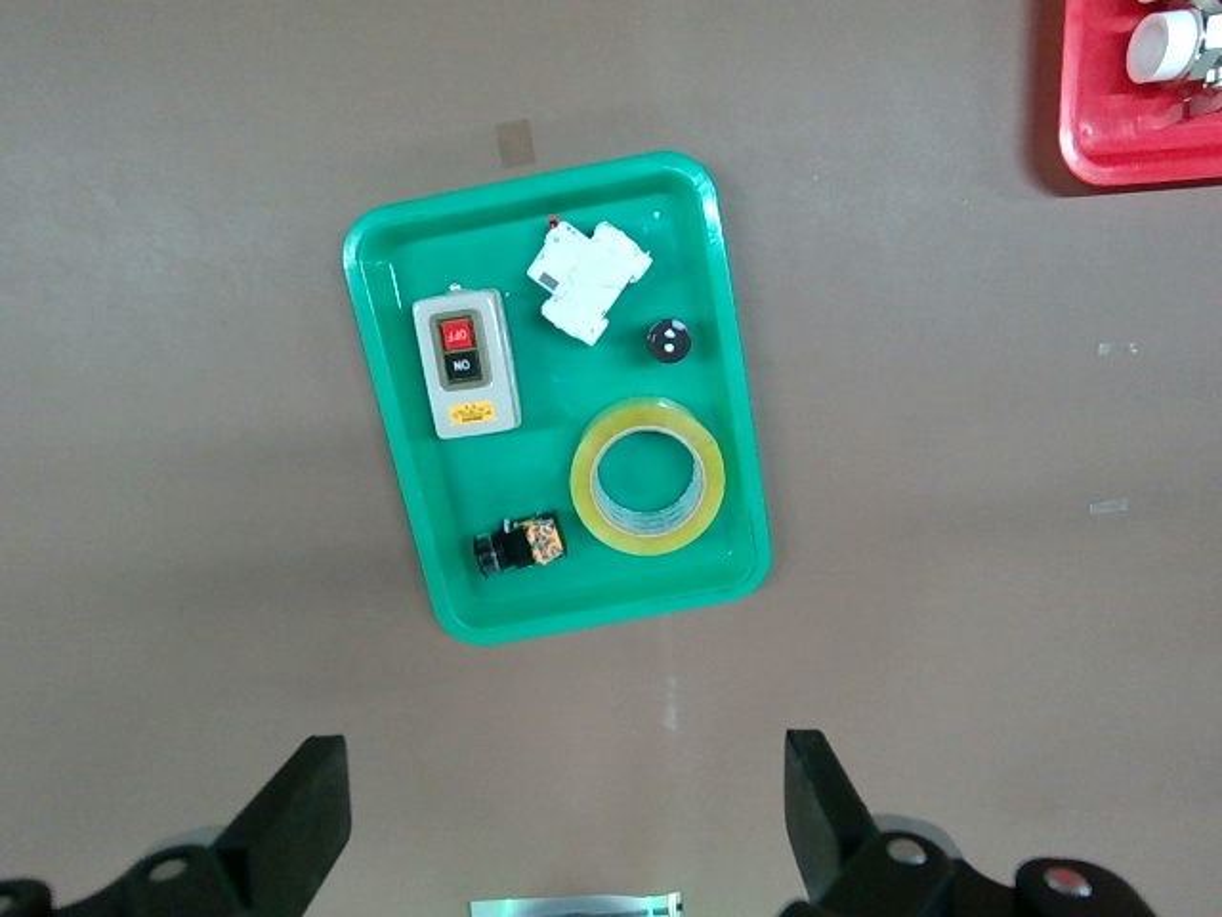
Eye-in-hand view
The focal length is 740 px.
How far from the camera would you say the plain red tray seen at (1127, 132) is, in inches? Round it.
20 inches
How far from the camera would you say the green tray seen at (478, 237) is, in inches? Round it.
21 inches
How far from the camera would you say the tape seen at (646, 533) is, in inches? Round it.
21 inches
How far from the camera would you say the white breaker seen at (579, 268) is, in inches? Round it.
20 inches
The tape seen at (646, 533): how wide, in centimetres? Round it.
11 centimetres
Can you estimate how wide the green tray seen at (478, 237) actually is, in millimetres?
262 millimetres
